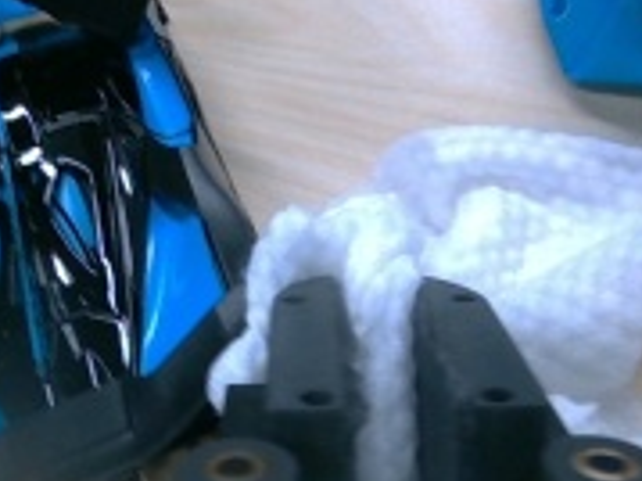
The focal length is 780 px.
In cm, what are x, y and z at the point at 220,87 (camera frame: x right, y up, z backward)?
(-2.3, 3.5, -18.1)

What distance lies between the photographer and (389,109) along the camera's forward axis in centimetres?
16.5

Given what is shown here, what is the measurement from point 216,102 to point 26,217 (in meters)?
0.067

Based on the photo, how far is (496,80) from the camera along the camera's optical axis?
16.4 cm

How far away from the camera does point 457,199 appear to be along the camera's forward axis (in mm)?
111

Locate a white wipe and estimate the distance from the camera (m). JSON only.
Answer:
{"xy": [550, 235], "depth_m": 0.102}

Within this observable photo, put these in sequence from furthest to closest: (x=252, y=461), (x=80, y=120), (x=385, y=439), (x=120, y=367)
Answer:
1. (x=80, y=120)
2. (x=120, y=367)
3. (x=385, y=439)
4. (x=252, y=461)

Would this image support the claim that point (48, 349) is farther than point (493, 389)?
Yes

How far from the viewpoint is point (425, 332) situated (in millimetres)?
82

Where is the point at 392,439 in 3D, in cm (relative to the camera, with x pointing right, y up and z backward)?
(0.8, -2.2, -8.5)

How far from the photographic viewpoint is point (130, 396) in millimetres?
99

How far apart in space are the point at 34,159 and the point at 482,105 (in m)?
0.087

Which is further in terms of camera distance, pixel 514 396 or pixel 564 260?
pixel 564 260

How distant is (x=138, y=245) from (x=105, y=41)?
5.6 cm

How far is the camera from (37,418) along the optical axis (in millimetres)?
100

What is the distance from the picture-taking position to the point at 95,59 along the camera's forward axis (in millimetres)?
149

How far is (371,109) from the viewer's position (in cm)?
16.7

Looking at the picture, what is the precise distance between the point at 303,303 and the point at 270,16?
0.122m
